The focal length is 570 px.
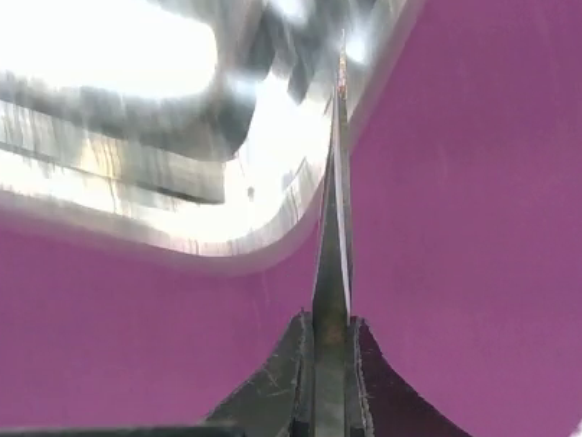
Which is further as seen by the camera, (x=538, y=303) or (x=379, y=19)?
(x=538, y=303)

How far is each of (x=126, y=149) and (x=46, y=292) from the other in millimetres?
69

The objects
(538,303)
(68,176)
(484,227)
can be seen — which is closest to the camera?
(68,176)

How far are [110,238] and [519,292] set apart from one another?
160 millimetres

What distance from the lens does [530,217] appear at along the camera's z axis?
0.20 metres

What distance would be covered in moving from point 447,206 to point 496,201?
0.059ft

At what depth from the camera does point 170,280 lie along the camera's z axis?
21.2 centimetres

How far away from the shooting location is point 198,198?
0.19 metres

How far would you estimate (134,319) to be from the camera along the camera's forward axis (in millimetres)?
222

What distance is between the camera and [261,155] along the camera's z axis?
0.605 ft

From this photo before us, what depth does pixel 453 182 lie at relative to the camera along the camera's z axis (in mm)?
195

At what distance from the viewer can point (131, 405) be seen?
25.1cm

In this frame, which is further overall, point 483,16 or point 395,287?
point 395,287

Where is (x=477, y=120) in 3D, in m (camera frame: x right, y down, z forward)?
(0.061, -0.032, 0.182)

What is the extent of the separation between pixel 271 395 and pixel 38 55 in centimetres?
12.4

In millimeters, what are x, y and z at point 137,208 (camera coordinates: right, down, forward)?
(-50, -3, 192)

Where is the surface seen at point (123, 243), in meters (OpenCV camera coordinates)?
(-0.058, 0.009, 0.202)

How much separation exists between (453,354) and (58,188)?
0.563 feet

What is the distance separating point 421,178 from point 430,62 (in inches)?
1.57

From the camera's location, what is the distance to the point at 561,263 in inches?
8.60

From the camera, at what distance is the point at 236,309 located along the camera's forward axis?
222mm

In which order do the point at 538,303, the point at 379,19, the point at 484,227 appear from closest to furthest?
the point at 379,19 → the point at 484,227 → the point at 538,303
